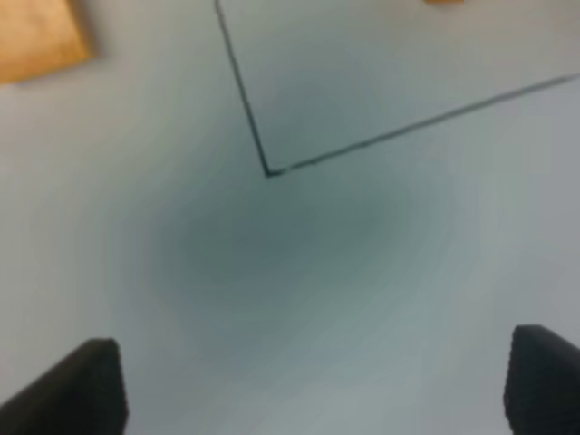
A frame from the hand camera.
Q1. How far away does the surface at (246, 361) sit from the point where this was shot, in m?
A1. 0.322 m

Q2. What depth does the camera see the surface at (388, 180) at, in m?
A2. 0.315 m

Q3. Nearer to camera: the surface at (7, 366), or the surface at (565, 114)?
A3. the surface at (7, 366)

Q4. How far is the surface at (459, 245) away from the surface at (95, 374), in m?
A4. 0.283 m

Q5. camera to the surface at (459, 245) distance pls
Measure in m.
A5. 0.348 m

Q6. How far is the surface at (388, 180) to the surface at (565, 114), in m?
A6. 0.123 m

Q7. Where along the depth axis is the surface at (95, 374), counting from the camera, in m?
A7. 0.104 m

Q8. how far away is the surface at (88, 91) from the camera in this shot
Measure in m.
A8. 0.248 m

